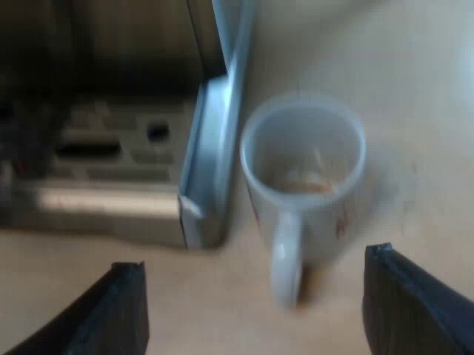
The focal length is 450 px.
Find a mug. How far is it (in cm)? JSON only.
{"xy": [304, 148], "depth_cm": 34.8}
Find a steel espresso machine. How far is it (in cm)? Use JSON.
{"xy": [121, 92], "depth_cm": 39.4}
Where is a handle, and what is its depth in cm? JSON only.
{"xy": [286, 253], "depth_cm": 27.5}
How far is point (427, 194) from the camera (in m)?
0.376
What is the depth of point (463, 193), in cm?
37.3
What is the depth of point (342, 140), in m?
0.320
